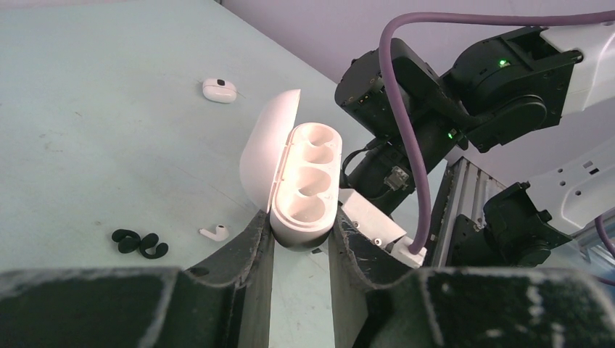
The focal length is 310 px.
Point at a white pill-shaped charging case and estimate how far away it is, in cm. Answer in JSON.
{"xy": [291, 157], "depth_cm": 13.0}
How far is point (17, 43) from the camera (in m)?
0.42
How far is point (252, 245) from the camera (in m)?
0.10
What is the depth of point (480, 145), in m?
0.26
